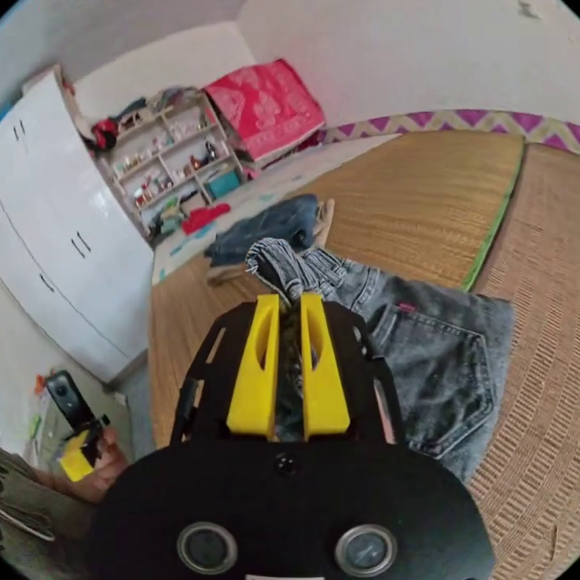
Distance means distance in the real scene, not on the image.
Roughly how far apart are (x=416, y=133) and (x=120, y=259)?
3.594 meters

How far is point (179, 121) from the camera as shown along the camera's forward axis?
2528mm

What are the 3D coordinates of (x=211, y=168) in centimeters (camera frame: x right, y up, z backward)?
(-124.3, 190.4, -306.8)

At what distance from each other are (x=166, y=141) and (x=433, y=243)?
3698mm

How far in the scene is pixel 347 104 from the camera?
2.316m

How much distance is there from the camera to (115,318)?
7.435ft

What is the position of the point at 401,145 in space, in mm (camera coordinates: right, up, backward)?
(975, 1271, -1562)

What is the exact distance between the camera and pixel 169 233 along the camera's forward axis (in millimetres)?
2642

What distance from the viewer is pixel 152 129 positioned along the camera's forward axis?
2423 millimetres

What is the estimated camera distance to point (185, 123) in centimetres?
258.9

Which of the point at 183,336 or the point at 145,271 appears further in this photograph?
the point at 145,271

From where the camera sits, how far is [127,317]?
2.341 m

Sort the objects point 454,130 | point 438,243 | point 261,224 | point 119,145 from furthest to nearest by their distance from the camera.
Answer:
point 119,145 → point 454,130 → point 261,224 → point 438,243

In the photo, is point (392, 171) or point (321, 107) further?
point (321, 107)

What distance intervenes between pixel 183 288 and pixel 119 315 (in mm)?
1999

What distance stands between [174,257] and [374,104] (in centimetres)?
284.1

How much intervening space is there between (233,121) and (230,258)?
2729mm

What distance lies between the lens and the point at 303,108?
2.651m

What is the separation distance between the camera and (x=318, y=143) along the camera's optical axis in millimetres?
3073

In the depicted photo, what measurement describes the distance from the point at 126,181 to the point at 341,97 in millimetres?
3283

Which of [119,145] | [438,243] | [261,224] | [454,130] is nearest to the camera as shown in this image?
[438,243]

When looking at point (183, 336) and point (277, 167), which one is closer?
point (183, 336)

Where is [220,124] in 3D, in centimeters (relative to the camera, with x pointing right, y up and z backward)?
(-103.1, 243.1, -265.5)
